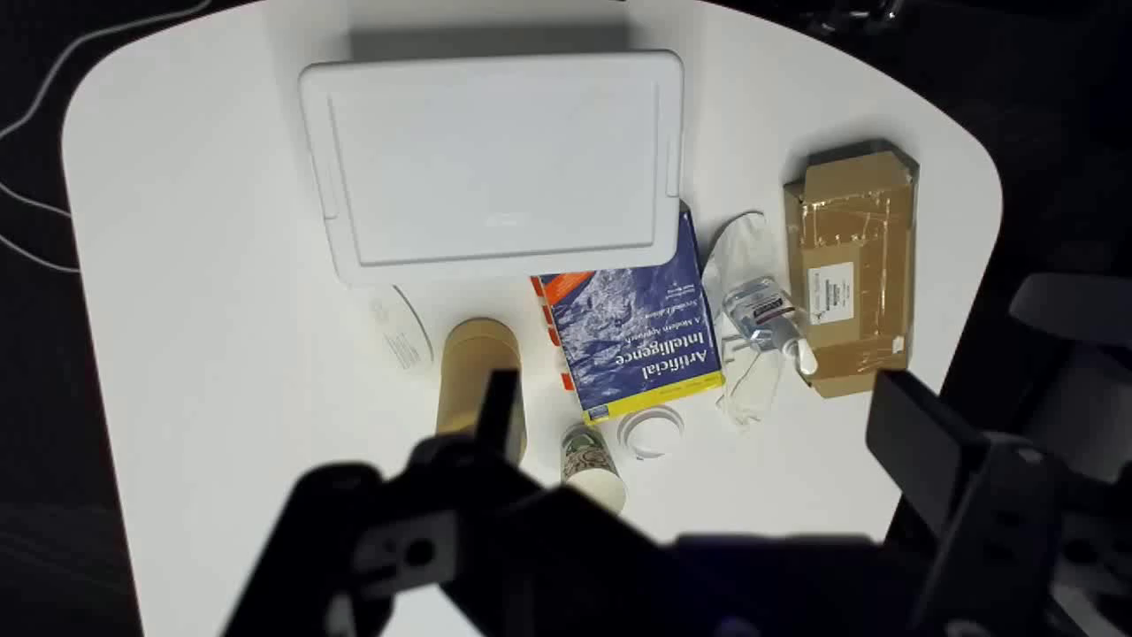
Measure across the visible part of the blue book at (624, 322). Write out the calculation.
Physical span ≈ 18.6 cm
Opposite edges: (555, 344), (706, 298)
Apparent span = √((706 - 555)² + (344 - 298)²) = 158 px
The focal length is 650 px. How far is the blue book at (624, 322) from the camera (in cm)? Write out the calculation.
Distance = focal length · physical span / apparent span = 650 · 18.6 / 158 = 76.5 cm
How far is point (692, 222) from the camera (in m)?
0.762
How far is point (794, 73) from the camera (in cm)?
69.4
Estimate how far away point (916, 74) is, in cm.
157.0
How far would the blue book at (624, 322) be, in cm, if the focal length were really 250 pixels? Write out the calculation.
Distance = focal length · physical span / apparent span = 250 · 18.6 / 158 = 29.4 cm
